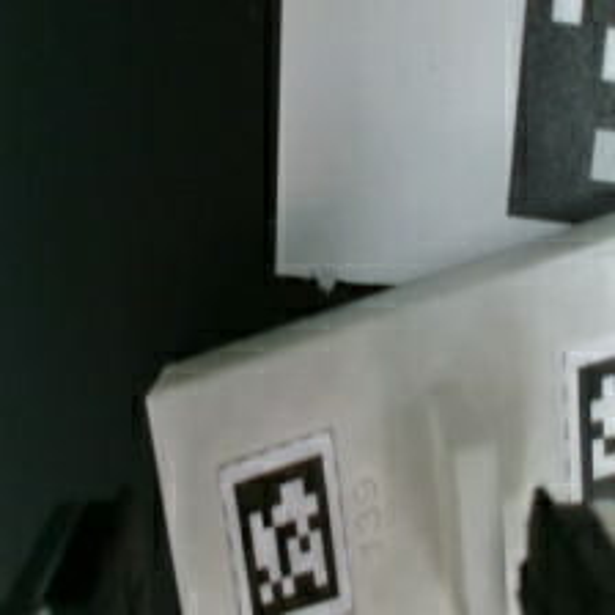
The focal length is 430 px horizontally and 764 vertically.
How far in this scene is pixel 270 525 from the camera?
0.316ft

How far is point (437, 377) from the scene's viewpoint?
3.60 inches

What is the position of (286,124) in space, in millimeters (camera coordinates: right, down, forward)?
(-6, -22, 97)

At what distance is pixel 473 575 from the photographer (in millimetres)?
77

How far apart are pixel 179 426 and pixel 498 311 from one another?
68mm

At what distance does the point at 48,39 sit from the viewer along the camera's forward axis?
0.316 ft

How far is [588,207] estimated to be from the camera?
9.8 cm

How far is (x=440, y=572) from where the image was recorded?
0.097 m

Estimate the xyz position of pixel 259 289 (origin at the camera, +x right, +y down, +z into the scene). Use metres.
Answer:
(-0.012, -0.002, 0.101)

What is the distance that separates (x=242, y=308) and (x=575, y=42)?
8.0cm

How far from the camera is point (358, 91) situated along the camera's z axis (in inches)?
3.77

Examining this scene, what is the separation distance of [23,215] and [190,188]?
0.130ft

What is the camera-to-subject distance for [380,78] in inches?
3.75

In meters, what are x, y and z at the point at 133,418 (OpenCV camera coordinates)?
(-0.044, 0.016, 0.106)

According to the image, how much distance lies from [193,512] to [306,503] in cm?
2.5

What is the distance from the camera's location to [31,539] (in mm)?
111

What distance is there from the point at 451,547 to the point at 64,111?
0.099m
